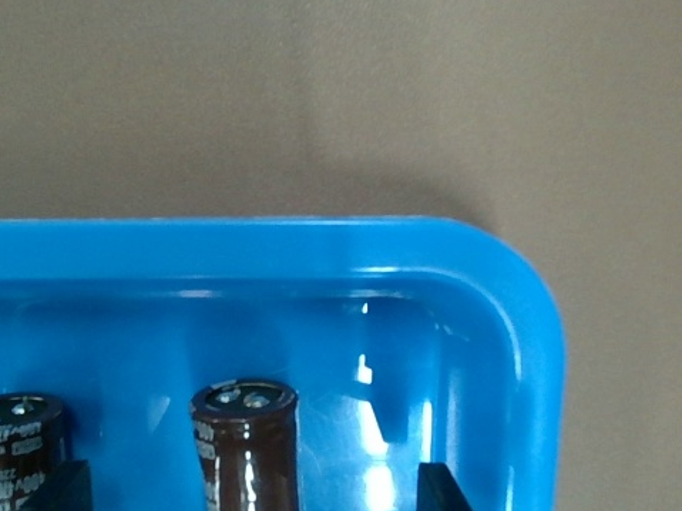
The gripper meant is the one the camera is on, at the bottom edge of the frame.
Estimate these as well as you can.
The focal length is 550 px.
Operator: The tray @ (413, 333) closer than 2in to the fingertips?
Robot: no
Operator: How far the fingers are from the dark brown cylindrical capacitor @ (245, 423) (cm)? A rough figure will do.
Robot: 4
